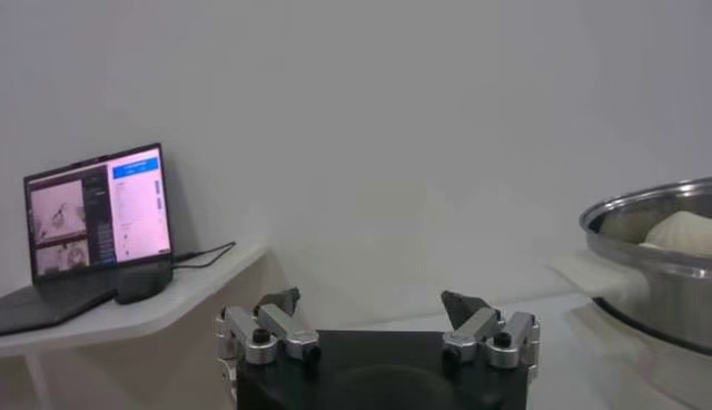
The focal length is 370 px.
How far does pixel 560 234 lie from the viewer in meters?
0.66

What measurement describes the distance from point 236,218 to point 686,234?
710 millimetres

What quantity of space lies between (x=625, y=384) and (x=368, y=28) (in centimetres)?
63.6

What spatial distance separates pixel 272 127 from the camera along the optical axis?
0.72 m

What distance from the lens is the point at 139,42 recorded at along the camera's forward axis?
744 millimetres

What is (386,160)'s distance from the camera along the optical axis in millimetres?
696

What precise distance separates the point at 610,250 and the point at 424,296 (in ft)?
1.44

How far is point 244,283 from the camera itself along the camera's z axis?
779mm

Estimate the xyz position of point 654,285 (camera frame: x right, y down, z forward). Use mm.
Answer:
(225, 60, 275)

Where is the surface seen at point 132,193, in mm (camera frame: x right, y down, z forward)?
(-460, -27, 743)

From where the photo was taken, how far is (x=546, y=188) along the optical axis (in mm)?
656

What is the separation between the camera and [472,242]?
68.9 cm

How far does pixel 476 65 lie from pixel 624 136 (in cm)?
28.1

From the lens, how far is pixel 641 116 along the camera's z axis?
0.61m

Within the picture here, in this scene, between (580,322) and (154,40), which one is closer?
(580,322)

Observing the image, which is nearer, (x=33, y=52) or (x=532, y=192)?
(x=532, y=192)

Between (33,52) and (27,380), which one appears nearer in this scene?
(33,52)

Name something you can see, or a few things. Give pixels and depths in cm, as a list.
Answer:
- laptop (96, 218): 76.2 cm
